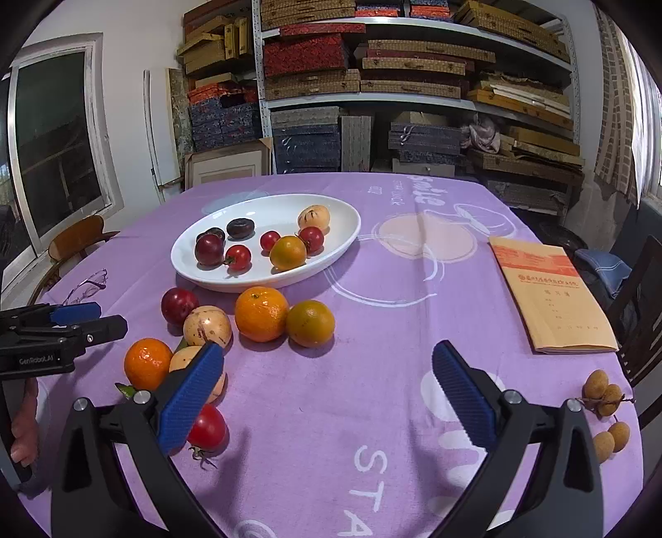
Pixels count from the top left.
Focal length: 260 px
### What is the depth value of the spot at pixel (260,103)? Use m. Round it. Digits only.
1.20

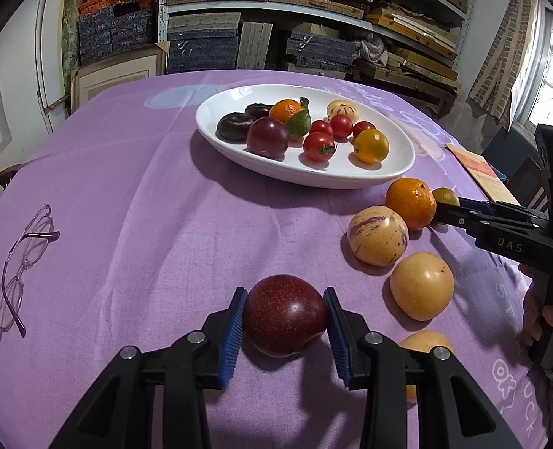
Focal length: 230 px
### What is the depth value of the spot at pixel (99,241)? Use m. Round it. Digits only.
0.15

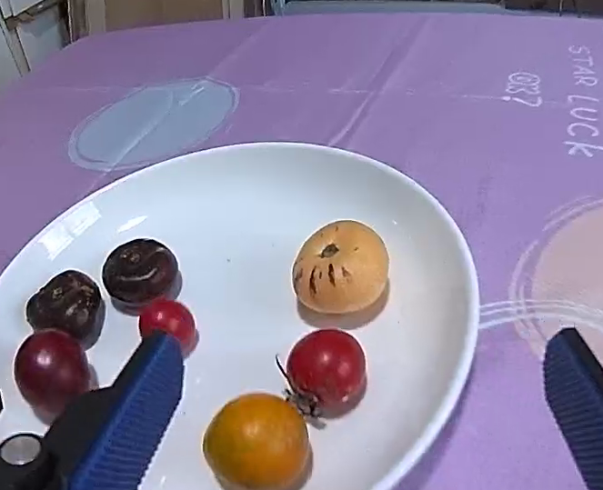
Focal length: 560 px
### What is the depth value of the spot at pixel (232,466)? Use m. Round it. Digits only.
0.19

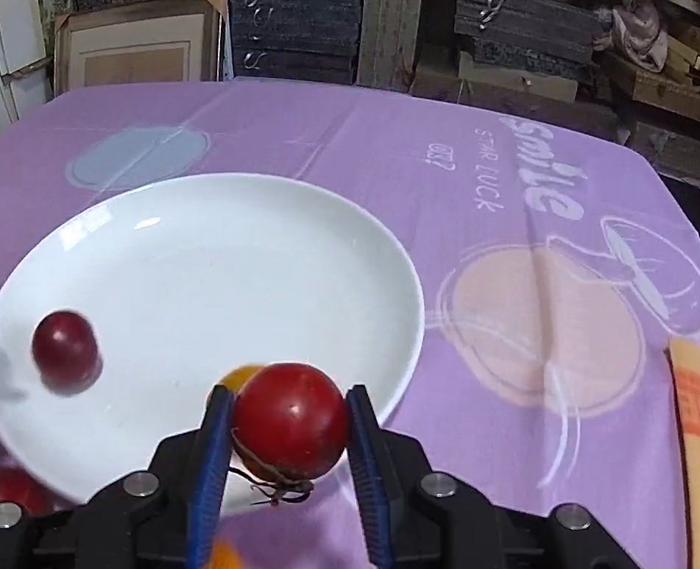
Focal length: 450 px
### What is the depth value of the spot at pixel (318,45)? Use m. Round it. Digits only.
1.20

